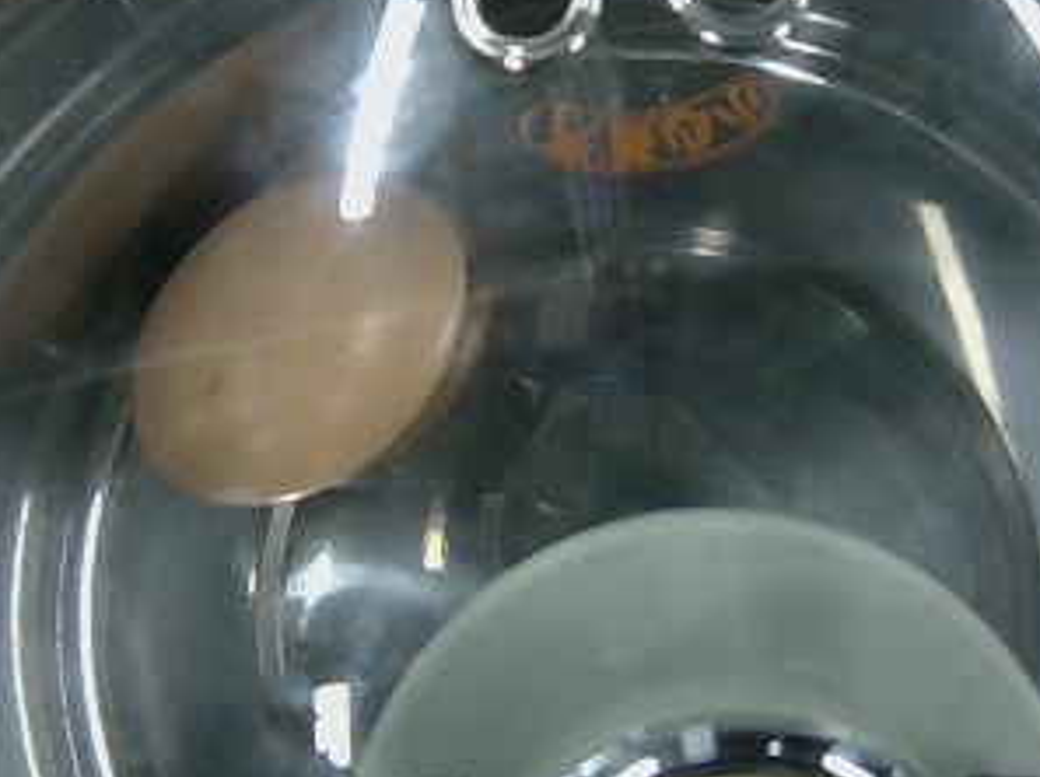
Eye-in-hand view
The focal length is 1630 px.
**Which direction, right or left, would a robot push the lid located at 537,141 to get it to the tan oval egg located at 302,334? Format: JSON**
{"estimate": "left"}

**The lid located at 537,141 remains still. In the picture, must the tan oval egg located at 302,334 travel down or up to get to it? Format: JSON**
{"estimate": "up"}

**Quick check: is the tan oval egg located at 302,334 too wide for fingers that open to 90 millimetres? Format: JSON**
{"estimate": false}

